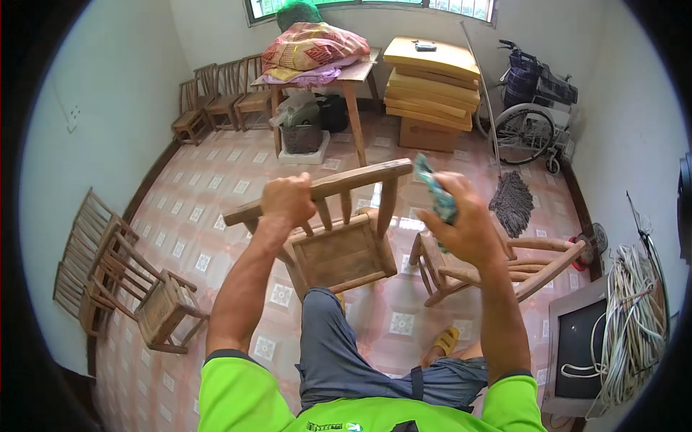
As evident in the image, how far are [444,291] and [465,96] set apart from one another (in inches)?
39.79

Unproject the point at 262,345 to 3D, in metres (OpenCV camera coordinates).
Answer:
(-0.454, 0.641, 0.835)

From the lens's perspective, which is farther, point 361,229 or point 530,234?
point 530,234

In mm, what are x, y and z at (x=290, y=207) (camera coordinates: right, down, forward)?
(-116, -4, 367)

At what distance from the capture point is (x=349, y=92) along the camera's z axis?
3.734ft

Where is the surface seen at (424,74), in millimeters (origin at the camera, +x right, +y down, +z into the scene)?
(355, -725, 995)

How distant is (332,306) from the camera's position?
53.8 cm

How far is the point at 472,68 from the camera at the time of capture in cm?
88.5

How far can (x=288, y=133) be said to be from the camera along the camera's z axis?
4.453ft

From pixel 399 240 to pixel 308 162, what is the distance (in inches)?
31.73

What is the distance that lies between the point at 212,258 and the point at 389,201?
3.814 ft

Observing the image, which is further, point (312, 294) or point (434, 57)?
point (434, 57)

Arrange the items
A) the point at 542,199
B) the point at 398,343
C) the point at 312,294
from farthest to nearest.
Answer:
the point at 542,199 → the point at 398,343 → the point at 312,294

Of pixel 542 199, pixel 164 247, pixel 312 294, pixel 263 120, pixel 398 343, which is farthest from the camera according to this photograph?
pixel 263 120

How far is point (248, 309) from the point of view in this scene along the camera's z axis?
0.287 metres

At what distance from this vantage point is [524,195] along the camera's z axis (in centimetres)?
135.3

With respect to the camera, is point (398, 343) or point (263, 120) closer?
point (398, 343)

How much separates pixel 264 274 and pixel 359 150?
43.65 inches

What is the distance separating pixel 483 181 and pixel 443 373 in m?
1.421

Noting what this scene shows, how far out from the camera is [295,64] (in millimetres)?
889

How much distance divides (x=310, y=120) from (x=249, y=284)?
1.301 metres

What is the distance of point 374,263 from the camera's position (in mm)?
788

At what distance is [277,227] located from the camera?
358 millimetres
